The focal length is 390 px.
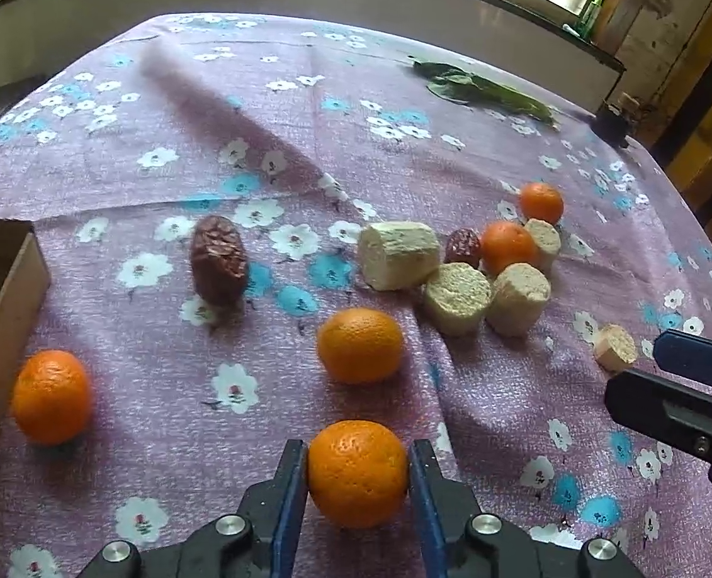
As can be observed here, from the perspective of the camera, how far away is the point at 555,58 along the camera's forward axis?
1007 millimetres

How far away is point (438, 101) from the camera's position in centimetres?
36.9

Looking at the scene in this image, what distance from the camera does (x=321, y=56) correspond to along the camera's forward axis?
39.0 cm

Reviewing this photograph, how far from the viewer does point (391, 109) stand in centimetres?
32.9

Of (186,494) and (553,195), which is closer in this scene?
(186,494)

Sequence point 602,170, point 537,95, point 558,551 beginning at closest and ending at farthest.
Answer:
point 558,551, point 602,170, point 537,95

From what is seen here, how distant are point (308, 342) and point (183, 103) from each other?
0.742ft

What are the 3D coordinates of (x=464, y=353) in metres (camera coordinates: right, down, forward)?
(0.052, 0.030, 0.176)

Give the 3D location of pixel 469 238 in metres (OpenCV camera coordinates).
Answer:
(0.060, -0.028, 0.199)

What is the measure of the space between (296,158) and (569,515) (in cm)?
23.6

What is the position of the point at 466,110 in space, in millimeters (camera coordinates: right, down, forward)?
(115, -196, 373)

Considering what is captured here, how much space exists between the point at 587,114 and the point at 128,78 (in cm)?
65.5

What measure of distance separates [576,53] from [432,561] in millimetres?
1463

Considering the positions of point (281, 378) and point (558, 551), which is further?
point (281, 378)

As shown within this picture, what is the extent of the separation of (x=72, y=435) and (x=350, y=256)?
15.2cm

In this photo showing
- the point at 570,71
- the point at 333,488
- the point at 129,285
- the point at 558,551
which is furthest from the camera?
the point at 570,71

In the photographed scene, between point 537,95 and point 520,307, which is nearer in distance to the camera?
point 520,307

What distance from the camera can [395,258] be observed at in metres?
0.167

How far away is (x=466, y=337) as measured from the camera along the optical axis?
0.604 ft

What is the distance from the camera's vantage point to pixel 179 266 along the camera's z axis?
0.176 m

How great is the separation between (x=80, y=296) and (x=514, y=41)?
4.317ft

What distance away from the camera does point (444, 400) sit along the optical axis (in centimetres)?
14.6

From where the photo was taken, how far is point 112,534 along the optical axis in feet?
0.318
